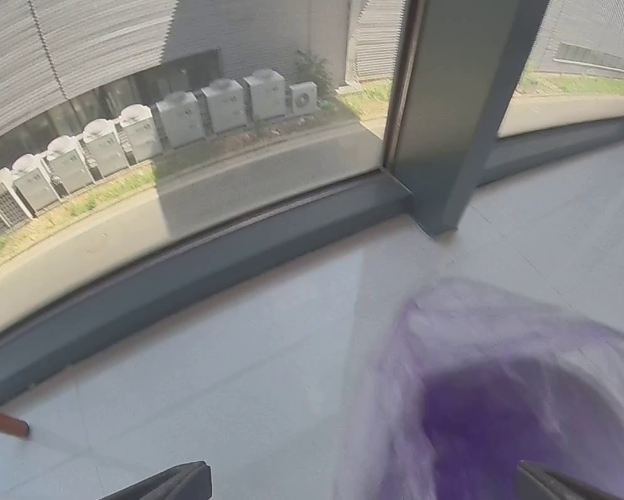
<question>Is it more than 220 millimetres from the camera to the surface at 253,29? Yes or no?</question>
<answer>yes</answer>
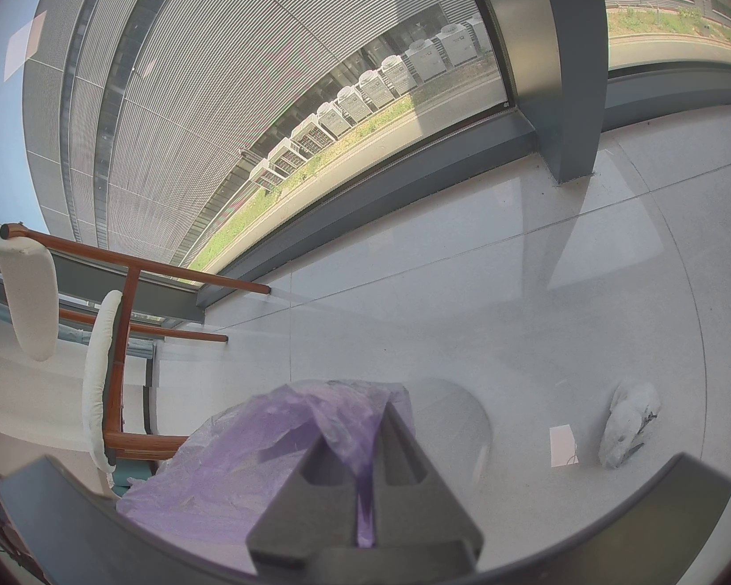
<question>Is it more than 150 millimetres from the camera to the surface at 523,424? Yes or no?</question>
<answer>yes</answer>
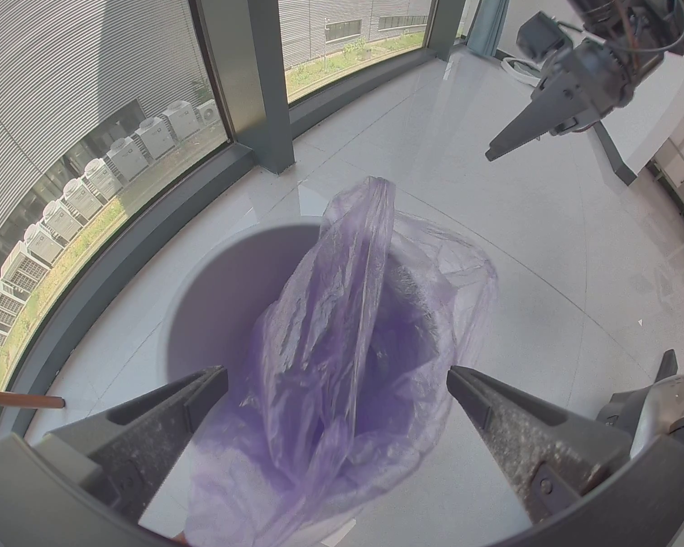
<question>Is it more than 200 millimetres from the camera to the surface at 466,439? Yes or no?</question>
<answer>yes</answer>
